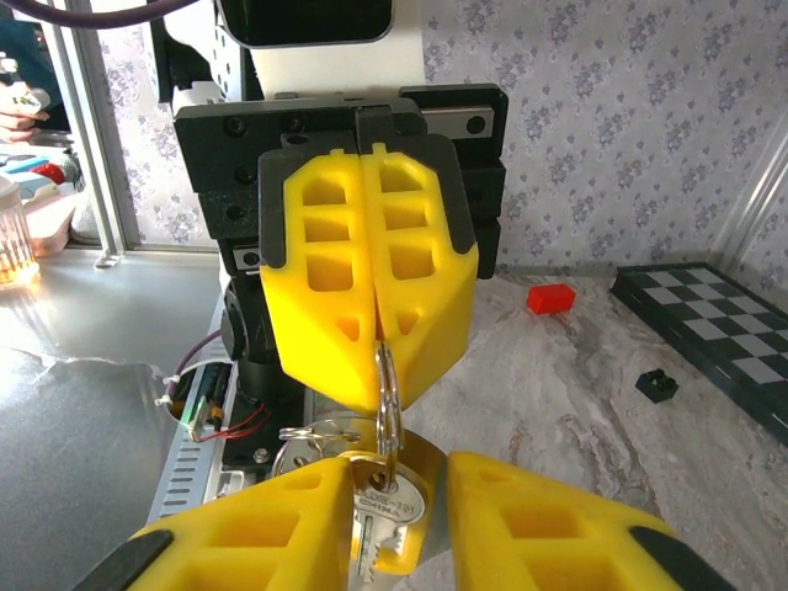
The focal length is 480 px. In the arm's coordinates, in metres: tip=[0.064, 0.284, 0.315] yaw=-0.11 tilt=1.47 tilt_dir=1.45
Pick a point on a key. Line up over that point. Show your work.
Key: pixel (382, 511)
Where the gripper would land: (397, 497)
Gap right in the image ≈ -0.002 m
Gap up in the image ≈ 0.002 m
Image right, in the arm's axes = (cos(yaw), sin(yaw)) = (cos(-0.11), sin(-0.11)) = (0.994, -0.110)
Image up, in the arm's axes = (-sin(yaw), cos(yaw)) = (0.110, 0.994)
Move = gap right * image right + gap up * image up = -0.002 * (0.994, -0.110) + 0.002 * (0.110, 0.994) = (-0.002, 0.002) m
Goal = tip + move = (0.064, 0.284) + (-0.002, 0.002) = (0.062, 0.286) m
Length of the move = sqrt((-0.002)^2 + 0.002^2) = 0.003 m
Already lined up (within 0.02 m)? 0.003 < 0.02, so yes
